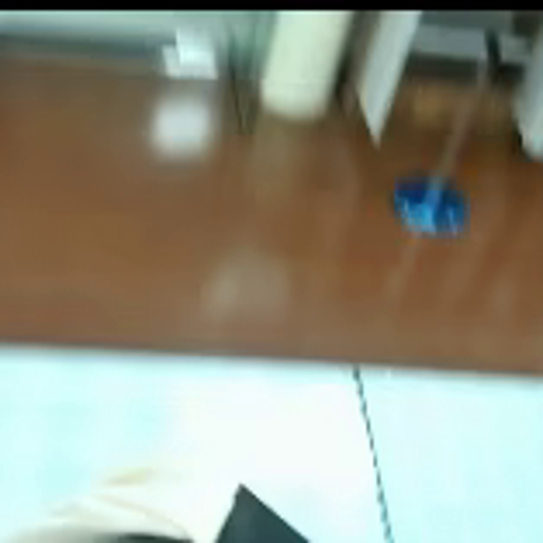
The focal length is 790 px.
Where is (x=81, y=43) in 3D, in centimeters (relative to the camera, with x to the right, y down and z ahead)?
(-27.7, -33.1, 116.9)

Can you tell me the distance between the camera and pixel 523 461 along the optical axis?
0.763 metres

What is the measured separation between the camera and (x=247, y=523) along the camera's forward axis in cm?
15.9

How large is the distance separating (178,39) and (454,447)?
2.393 feet

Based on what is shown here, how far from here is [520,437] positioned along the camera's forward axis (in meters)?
0.784

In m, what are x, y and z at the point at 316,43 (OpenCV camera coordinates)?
(0.057, -0.294, 1.069)

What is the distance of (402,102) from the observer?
1195 millimetres

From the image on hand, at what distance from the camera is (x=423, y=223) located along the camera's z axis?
1.015m

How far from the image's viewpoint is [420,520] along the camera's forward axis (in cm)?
69.1

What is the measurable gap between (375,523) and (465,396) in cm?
19.3

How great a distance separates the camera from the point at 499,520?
70.6 centimetres

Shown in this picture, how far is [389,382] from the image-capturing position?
0.808 m

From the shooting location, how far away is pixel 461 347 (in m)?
0.867

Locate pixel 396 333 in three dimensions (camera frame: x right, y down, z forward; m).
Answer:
(0.134, 0.068, 0.865)
